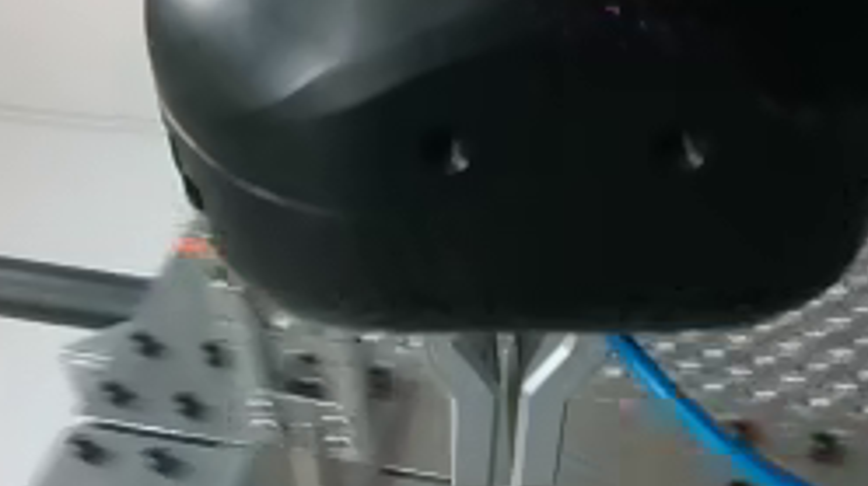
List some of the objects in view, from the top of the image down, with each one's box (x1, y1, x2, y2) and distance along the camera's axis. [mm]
- black bolt: [808, 430, 844, 465], 397 mm
- black bolt: [144, 448, 186, 479], 402 mm

